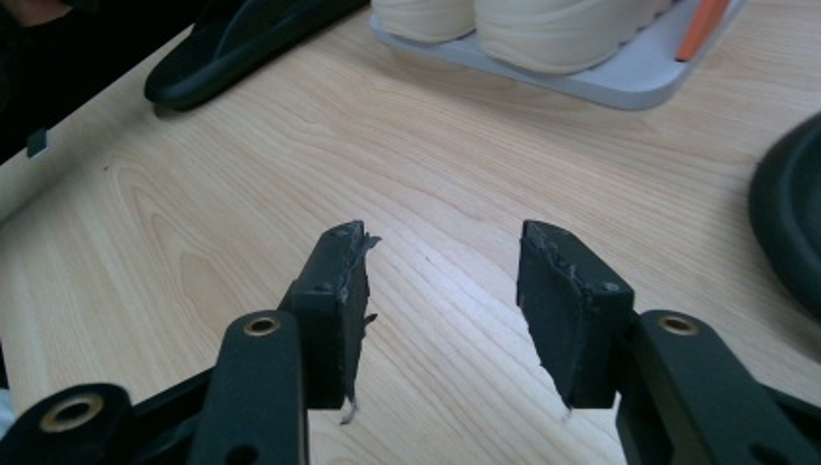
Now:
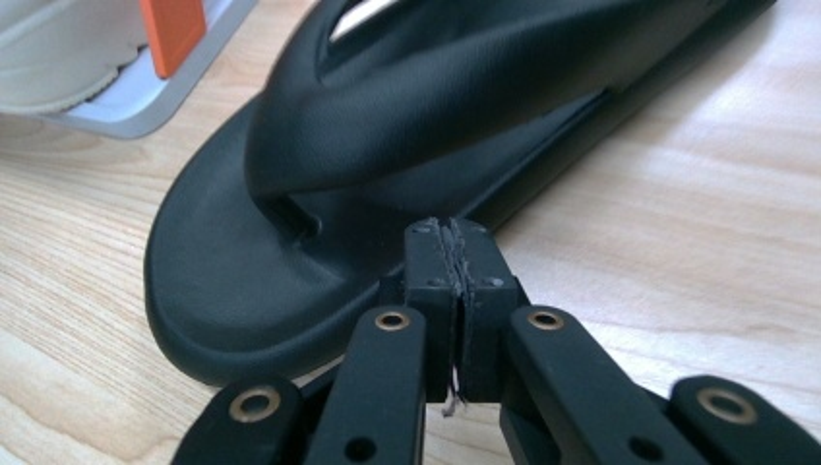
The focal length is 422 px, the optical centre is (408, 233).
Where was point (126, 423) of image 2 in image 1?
hidden
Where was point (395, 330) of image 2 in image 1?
on the gripper
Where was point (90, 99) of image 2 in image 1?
[591, 68]
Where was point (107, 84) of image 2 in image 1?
[608, 57]
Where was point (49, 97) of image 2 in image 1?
[571, 61]
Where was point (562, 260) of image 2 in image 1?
out of view
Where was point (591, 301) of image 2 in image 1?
out of view
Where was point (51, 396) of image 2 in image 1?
hidden
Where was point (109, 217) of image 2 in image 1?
[623, 176]
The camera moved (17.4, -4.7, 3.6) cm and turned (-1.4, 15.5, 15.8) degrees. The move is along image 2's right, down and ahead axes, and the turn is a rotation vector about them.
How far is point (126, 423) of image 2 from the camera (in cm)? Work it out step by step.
Match in image 1: hidden, so can't triangulate
Depth ≈ 14.4 cm
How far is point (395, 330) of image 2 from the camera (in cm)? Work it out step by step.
Match in image 1: it moves with the camera, so can't triangulate
Depth ≈ 7.1 cm
